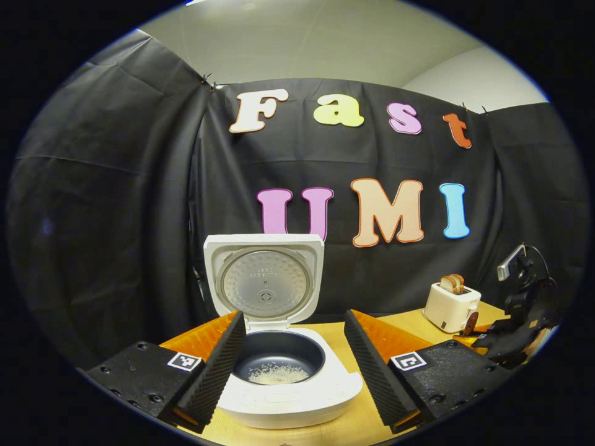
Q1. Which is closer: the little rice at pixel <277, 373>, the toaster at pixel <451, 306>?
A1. the little rice

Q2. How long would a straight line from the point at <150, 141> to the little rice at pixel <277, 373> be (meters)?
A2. about 0.84m

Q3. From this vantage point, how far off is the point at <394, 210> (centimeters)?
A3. about 72cm

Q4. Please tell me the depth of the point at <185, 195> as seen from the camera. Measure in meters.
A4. about 0.68m

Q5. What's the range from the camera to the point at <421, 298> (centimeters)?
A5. about 72cm

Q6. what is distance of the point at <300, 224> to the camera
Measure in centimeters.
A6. about 77cm

